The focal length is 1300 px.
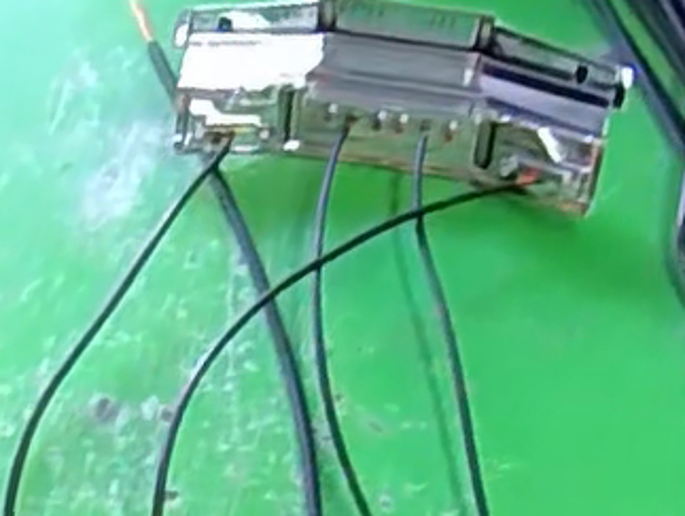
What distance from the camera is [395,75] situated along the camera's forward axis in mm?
305

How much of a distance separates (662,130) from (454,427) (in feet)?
0.321

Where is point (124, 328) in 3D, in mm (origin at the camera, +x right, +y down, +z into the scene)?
(-46, 15, 273)

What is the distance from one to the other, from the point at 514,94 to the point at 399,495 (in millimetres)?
99

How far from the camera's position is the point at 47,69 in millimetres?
325

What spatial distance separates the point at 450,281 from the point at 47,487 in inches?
3.68

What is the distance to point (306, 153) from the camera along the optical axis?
0.304m

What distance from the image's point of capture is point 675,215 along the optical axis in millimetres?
295

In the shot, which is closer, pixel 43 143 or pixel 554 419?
pixel 554 419

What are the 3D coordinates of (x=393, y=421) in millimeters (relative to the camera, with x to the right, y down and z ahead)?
(10, 33, 261)

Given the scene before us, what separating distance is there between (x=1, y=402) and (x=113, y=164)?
68 millimetres

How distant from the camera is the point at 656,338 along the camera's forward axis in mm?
275

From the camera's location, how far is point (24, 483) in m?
0.250

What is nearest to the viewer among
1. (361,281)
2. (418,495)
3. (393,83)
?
(418,495)

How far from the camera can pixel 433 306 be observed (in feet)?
0.900

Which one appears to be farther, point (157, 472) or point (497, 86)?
point (497, 86)

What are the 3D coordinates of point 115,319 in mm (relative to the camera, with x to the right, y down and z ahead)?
(-48, 13, 273)

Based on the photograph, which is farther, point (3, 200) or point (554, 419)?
point (3, 200)

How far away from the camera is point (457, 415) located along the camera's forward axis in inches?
10.40

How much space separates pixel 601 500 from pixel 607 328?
4.0 centimetres

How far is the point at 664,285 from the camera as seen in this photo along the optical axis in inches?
11.20

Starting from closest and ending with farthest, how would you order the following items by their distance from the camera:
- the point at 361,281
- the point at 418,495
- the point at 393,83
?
the point at 418,495
the point at 361,281
the point at 393,83

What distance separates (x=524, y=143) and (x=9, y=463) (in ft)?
0.428
